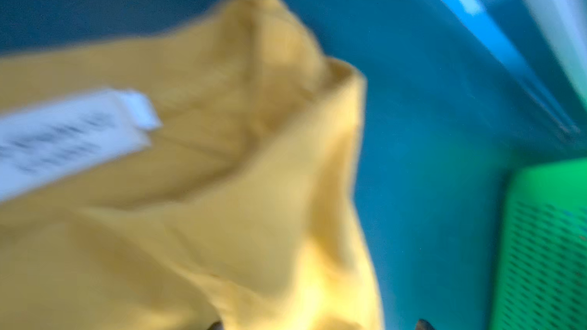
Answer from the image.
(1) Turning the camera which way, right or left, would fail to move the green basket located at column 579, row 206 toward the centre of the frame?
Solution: Left
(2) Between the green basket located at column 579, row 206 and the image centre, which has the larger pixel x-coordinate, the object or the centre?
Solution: The object
